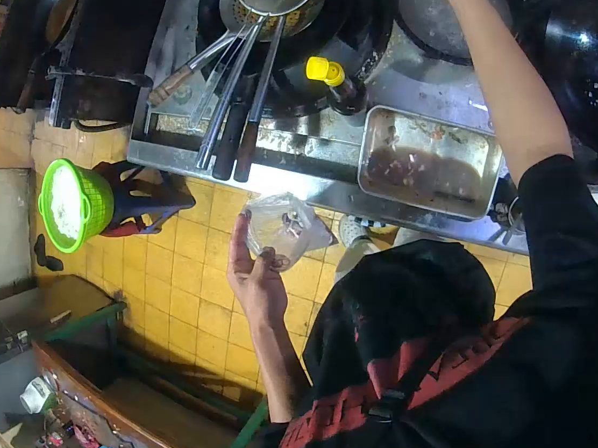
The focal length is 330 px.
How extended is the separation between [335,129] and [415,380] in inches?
21.97

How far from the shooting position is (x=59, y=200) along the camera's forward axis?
3.628 feet

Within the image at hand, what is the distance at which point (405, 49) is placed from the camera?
0.623 meters

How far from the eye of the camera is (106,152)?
5.576ft

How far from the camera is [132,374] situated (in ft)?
5.796

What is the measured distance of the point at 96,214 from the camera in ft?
3.515

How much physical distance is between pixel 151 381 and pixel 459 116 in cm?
209.7

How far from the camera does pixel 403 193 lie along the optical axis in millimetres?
648

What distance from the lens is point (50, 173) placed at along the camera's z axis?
1045 millimetres

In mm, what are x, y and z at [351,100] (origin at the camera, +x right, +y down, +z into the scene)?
(84, -199, 505)

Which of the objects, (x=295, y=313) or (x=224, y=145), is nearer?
(x=224, y=145)

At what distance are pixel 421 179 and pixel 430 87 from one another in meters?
0.200

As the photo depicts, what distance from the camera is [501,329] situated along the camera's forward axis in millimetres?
231

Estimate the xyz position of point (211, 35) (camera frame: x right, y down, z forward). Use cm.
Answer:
(-19.9, -41.2, 62.9)

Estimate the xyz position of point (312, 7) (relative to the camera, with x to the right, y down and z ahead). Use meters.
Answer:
(0.026, -0.474, 0.618)

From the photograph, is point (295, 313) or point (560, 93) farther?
point (295, 313)

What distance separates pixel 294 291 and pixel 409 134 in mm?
1039

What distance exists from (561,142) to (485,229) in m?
0.358

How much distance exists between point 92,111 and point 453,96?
0.839m

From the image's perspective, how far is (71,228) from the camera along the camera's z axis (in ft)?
3.742
